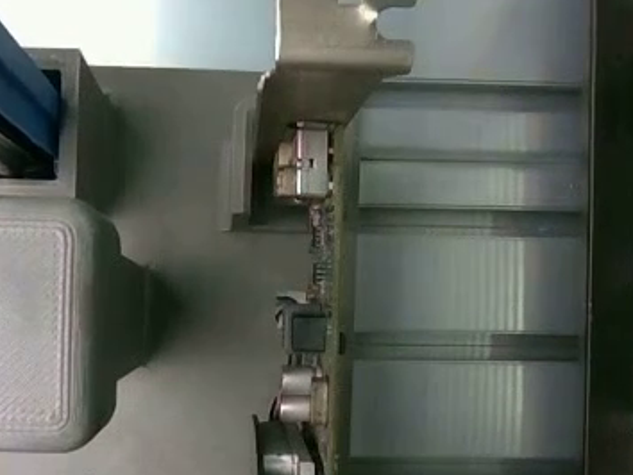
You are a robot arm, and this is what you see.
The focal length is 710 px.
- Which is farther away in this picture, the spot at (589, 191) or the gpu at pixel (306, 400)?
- the spot at (589, 191)
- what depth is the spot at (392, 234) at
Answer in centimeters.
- 22.7cm
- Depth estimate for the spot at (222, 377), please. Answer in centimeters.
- 21.2cm
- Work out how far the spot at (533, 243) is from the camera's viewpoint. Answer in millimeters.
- 231mm
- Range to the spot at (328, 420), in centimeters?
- 14.1cm
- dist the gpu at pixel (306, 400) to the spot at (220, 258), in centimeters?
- 7.7cm
